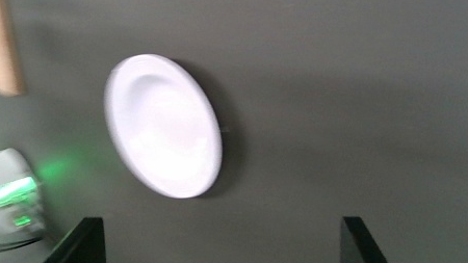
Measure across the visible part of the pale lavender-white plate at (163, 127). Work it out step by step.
Actual size ≈ 22.3 cm
Edge pixels: (125, 59), (202, 194)
Size in pixels = √((202 - 125)² + (194 - 59)²) = 155 px
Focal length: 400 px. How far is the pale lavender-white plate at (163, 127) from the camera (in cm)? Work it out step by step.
Depth = focal length · actual size / size in pixels = 400 · 22.3 / 155 = 57.5 cm
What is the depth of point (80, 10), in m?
0.677
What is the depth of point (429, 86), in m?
0.383
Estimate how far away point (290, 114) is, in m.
0.485
